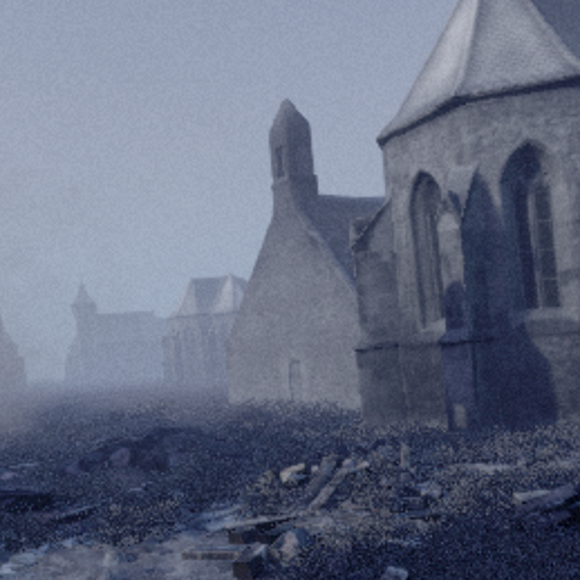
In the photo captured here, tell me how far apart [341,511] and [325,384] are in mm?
18648

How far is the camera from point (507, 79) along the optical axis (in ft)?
52.6

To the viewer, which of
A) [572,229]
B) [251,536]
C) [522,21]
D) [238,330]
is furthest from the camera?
[238,330]

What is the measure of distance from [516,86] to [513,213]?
2.69 meters

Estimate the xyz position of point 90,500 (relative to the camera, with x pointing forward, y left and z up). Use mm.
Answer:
(10385, 2921, -3122)

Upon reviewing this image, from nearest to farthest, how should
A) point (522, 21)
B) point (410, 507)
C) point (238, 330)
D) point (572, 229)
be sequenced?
point (410, 507) < point (572, 229) < point (522, 21) < point (238, 330)

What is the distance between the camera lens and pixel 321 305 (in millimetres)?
27903

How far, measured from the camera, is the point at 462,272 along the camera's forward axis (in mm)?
14882

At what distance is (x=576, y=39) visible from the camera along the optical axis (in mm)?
16853

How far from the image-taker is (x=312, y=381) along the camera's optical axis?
94.9 feet

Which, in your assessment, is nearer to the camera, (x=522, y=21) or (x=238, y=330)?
(x=522, y=21)

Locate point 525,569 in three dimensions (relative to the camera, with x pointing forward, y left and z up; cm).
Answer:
(597, -203, -242)

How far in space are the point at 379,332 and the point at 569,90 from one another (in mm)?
6908

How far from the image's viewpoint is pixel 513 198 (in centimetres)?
1607

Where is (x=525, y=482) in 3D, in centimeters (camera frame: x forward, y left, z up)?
(938, -316, -260)

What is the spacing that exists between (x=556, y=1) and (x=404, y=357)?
9575mm

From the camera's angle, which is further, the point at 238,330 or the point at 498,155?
the point at 238,330

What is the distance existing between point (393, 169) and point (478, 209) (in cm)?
307

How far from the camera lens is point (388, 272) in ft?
59.2

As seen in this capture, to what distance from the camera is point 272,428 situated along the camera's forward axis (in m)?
19.3

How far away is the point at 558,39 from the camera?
16.5 meters

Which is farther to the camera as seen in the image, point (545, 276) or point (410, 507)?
point (545, 276)

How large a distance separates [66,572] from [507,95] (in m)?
12.9
